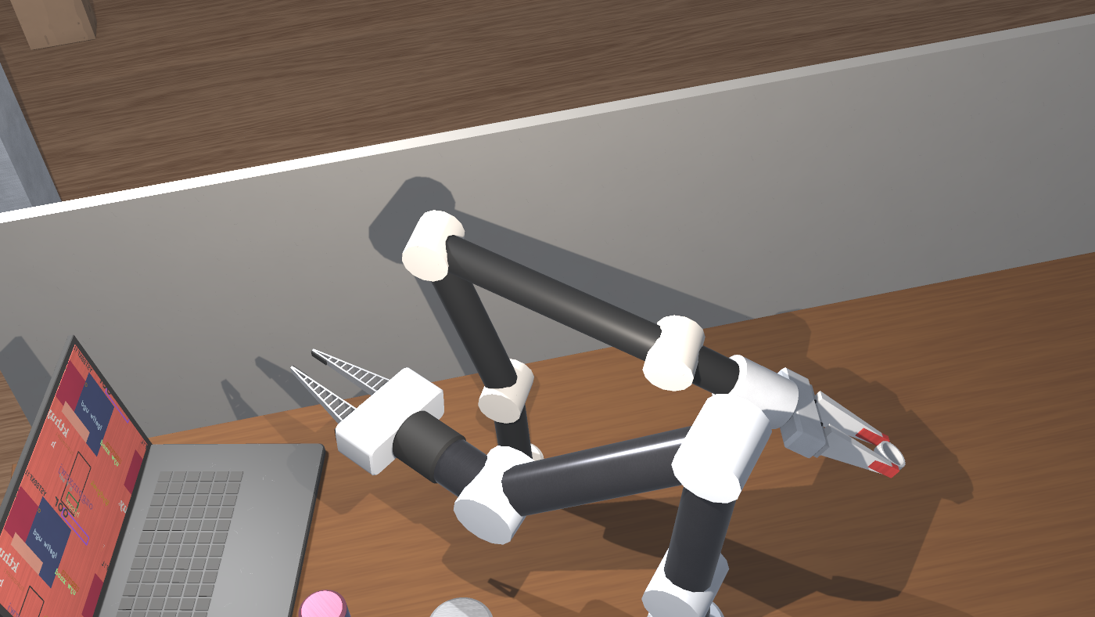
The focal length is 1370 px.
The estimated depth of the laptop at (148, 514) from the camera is 1.75 m.
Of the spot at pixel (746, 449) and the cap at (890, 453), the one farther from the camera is the cap at (890, 453).
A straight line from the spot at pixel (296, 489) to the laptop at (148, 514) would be 0.19 m long.
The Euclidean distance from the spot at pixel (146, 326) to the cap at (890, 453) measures 1.01 m.
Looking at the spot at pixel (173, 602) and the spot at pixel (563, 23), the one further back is the spot at pixel (563, 23).
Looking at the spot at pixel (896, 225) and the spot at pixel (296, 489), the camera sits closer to the spot at pixel (296, 489).
